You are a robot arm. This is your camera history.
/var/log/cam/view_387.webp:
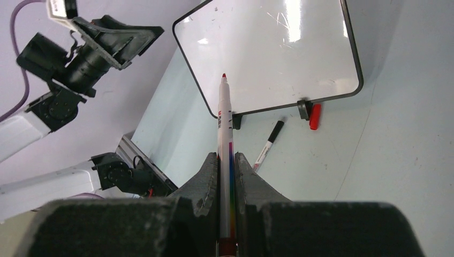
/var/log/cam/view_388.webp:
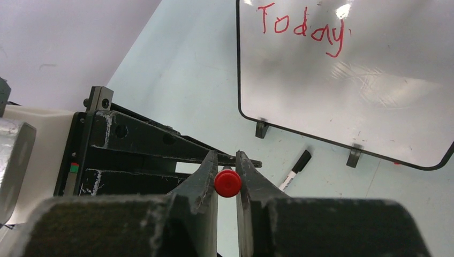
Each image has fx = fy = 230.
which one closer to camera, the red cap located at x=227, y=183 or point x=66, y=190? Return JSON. {"result": "red cap located at x=227, y=183"}
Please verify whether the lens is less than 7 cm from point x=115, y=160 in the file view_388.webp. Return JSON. {"result": false}
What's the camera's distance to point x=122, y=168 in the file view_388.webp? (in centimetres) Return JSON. {"result_cm": 14.0}
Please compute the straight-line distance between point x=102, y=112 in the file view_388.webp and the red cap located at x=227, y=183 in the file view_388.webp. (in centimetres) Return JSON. {"result_cm": 8.3}
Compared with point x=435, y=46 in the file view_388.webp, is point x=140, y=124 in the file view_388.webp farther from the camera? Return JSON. {"result": false}
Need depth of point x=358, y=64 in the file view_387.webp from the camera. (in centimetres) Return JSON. {"result_cm": 30.5}
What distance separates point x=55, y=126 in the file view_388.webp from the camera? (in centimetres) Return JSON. {"result_cm": 12.0}
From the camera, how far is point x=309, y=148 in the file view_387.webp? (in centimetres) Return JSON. {"result_cm": 36.4}
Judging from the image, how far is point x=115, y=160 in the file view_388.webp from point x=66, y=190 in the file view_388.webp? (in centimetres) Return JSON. {"result_cm": 2.8}
